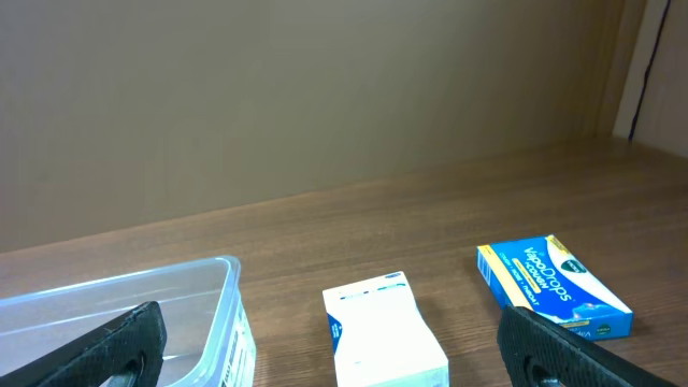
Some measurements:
Query: Camera distance of the point at [348, 115]? Use a full sentence.
Result: The point at [348, 115] appears at a camera distance of 57.7 centimeters.
Query: Estimate depth: the point at [225, 111]. Use a full sentence.
Result: The photo places the point at [225, 111] at a depth of 55.4 centimeters.
Query: which is nearer, the point at [137, 280] or the point at [255, 273]
Use a full sentence.
Result: Of the point at [137, 280] and the point at [255, 273], the lower depth value goes to the point at [137, 280].
Query: How far is the point at [199, 169] from where the picture was taken? Use a full sentence.
Result: From the lens, the point at [199, 169] is about 59.1 centimeters away.
